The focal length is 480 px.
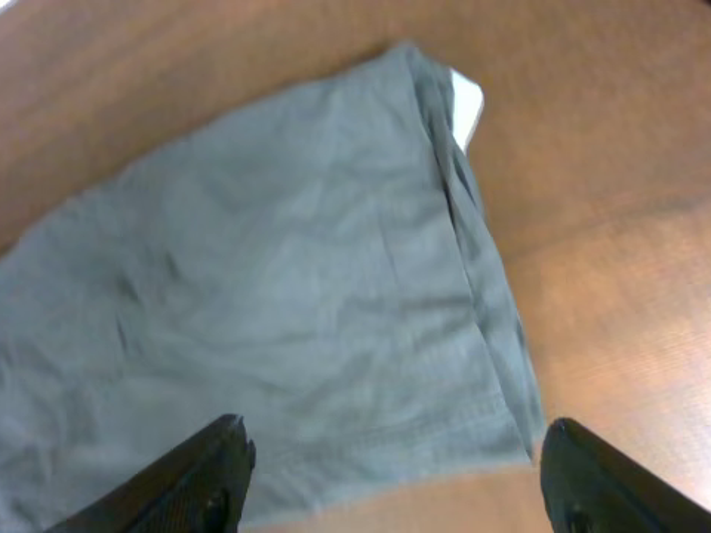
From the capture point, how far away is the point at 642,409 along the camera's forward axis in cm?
29.0

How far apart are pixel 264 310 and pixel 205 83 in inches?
8.04

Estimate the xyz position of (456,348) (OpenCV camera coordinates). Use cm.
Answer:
(6.7, 5.4, 31.0)

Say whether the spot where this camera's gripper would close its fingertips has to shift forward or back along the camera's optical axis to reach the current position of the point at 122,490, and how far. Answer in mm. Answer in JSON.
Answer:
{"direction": "back", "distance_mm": 29}

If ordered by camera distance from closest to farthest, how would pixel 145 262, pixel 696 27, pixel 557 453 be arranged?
pixel 557 453 → pixel 696 27 → pixel 145 262

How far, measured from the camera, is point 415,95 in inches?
12.60

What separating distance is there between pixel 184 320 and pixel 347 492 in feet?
0.575

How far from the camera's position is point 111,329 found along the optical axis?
0.400 meters

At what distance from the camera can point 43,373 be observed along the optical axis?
1.387 feet

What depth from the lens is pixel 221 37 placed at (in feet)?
1.353

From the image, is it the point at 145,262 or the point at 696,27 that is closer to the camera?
the point at 696,27

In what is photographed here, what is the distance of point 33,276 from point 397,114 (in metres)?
0.337

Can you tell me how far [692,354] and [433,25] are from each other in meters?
0.286

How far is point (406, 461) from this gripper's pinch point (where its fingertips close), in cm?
25.0

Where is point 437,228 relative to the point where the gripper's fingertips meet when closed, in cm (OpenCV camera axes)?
(4.7, -5.9, 22.0)

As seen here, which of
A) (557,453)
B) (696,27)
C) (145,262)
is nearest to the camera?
(557,453)

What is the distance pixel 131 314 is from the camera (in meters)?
0.393

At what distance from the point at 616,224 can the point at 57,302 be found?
1.440ft

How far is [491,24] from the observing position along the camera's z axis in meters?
0.335

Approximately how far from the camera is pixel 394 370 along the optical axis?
0.332 meters

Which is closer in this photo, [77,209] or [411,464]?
[411,464]

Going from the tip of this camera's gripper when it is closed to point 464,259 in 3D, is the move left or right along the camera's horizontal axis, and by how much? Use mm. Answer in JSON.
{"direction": "right", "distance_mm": 63}

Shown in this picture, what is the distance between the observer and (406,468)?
323 mm

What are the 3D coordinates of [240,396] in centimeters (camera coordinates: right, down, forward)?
(-8.6, 9.8, 37.0)

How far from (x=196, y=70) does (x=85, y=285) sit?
202 millimetres

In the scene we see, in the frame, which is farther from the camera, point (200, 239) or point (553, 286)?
point (200, 239)

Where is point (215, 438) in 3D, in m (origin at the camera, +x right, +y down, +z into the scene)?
(-0.023, 0.029, 0.083)
